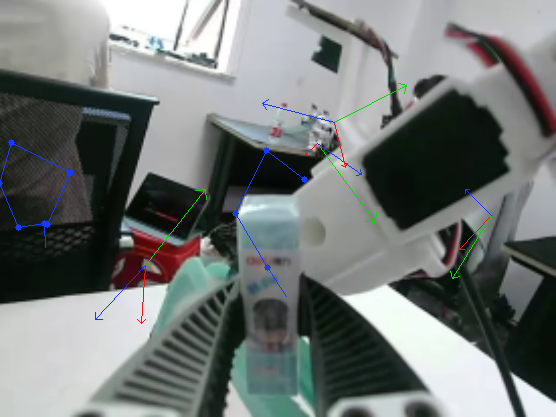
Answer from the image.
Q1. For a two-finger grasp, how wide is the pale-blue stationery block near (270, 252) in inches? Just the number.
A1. 0.7

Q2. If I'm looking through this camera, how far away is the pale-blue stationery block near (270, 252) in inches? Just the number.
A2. 4.5

